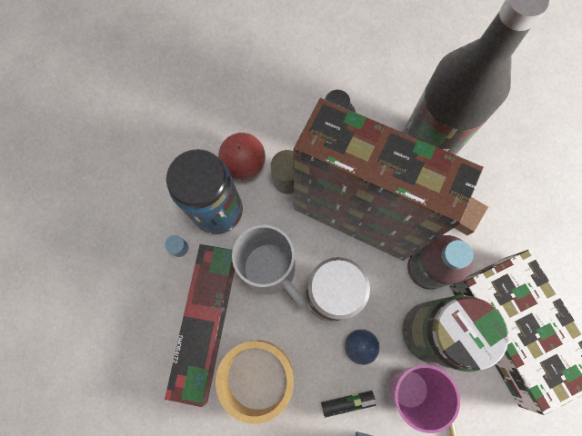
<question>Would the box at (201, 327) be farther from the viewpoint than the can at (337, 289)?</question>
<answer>yes</answer>
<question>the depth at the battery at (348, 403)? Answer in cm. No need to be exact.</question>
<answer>about 55 centimeters</answer>
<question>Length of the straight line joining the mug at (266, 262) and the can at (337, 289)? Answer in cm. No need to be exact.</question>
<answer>about 15 centimeters</answer>
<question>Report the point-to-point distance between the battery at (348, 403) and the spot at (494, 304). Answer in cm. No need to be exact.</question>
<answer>about 21 centimeters</answer>
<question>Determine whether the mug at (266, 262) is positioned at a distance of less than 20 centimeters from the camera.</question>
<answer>no</answer>
